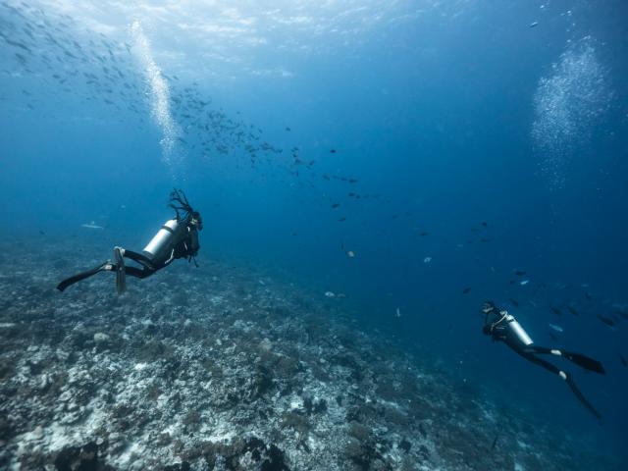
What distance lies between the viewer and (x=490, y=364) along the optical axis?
23.4 meters

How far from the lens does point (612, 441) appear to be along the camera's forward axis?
16688mm

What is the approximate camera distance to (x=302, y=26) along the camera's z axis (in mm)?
29625

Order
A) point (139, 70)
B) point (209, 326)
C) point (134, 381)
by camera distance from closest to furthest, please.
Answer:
point (134, 381), point (209, 326), point (139, 70)

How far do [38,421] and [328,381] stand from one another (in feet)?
24.4

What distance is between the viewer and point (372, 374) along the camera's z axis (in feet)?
36.5

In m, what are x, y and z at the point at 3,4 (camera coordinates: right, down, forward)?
(-24.22, -18.02, 21.80)

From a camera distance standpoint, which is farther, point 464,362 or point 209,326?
point 464,362

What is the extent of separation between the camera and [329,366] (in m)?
10.8

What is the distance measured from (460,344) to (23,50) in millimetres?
51884

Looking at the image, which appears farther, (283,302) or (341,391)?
(283,302)

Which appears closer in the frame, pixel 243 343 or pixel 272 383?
pixel 272 383

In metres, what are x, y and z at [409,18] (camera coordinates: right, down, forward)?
(9.86, -22.41, 28.81)

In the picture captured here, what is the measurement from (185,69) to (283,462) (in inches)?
1658

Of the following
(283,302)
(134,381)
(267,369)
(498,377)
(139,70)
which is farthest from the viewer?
(139,70)

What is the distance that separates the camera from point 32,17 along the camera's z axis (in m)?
23.3

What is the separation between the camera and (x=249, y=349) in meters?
10.2

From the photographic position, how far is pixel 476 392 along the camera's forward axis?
13234 millimetres

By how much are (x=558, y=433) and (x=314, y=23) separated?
123 feet

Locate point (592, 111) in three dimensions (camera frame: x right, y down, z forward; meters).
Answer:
(38.63, -17.24, 38.81)

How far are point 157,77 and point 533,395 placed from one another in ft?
170

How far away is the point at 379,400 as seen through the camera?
9.43m

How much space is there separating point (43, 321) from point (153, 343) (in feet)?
12.7
